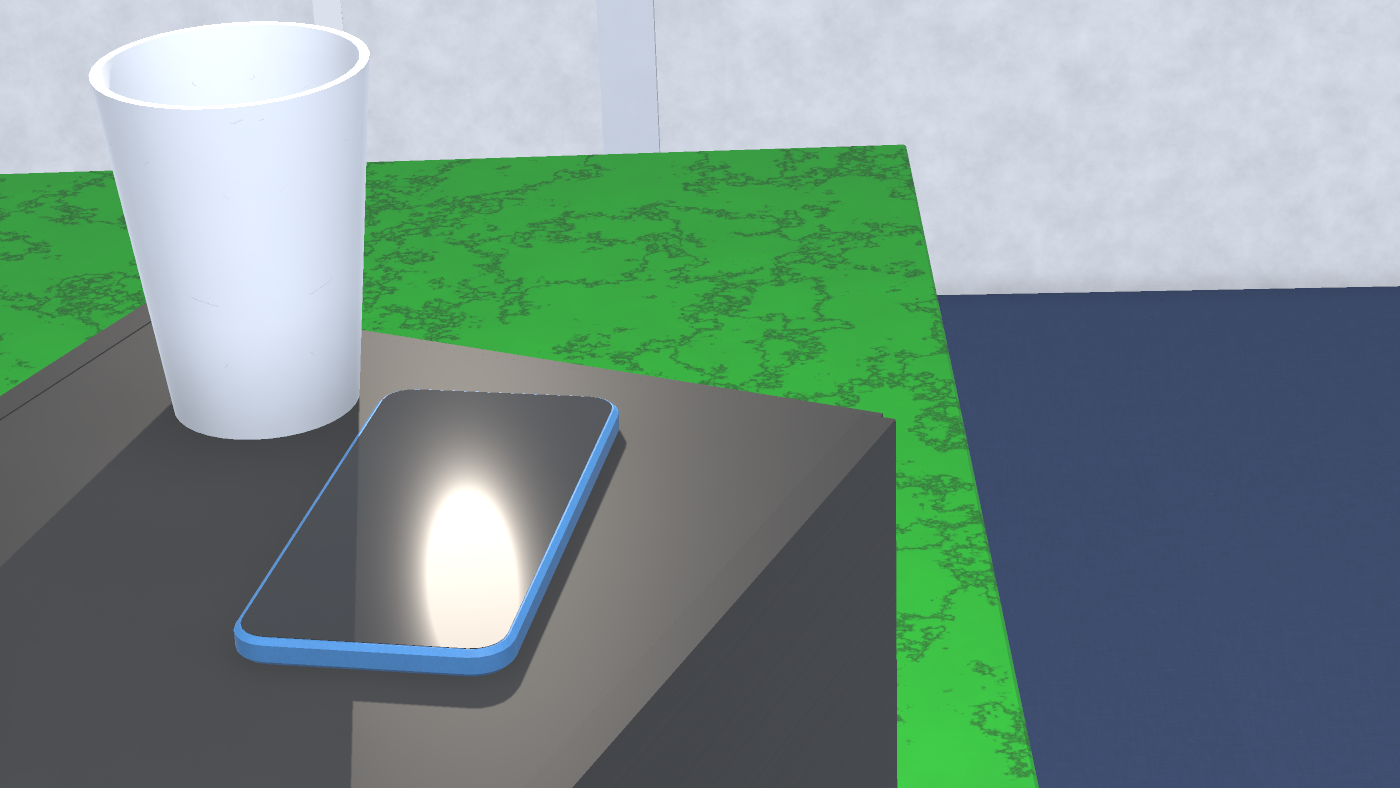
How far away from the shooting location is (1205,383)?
385.0cm

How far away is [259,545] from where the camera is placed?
0.789 metres

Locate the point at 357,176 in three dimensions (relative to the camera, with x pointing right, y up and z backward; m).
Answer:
(-0.104, 0.066, -0.837)

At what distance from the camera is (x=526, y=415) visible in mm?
843

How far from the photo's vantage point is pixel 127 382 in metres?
0.895

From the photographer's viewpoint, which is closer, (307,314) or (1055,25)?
(307,314)

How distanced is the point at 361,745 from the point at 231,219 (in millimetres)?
194

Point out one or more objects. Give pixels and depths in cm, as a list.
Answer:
- cup (245, 215): 81.3 cm

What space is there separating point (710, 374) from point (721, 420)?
81.6 cm

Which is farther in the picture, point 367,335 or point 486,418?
point 367,335

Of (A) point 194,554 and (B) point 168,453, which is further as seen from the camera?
(B) point 168,453

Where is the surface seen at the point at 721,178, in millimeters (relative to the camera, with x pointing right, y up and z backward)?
(15, 155, -1976)

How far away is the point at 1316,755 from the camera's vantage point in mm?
2982

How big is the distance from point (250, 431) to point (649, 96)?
5.655 ft

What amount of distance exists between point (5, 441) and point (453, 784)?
25.6 cm

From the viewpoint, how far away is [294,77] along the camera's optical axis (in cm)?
87.1

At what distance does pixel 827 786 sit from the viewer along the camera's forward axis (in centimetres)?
84.2

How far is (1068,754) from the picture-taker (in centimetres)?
300.0
